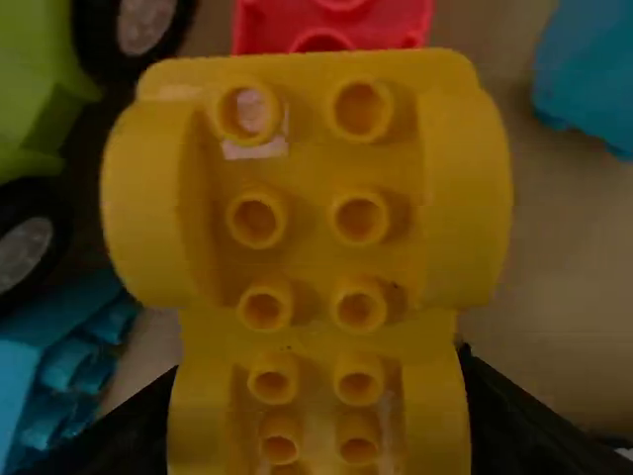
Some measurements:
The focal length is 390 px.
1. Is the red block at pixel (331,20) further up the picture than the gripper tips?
Yes.
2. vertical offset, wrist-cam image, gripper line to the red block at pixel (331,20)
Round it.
From the hand camera's perspective, the red block at pixel (331,20) is offset from the gripper centerline by 3 in up.
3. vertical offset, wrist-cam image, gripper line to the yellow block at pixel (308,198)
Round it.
From the hand camera's perspective, the yellow block at pixel (308,198) is offset from the gripper centerline by 2 in up.
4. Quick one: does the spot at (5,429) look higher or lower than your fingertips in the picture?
In the picture, the spot at (5,429) appears lower than the fingertips.
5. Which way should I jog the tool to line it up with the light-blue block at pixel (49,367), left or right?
For alignment with the light-blue block at pixel (49,367), the direction of travel is left.
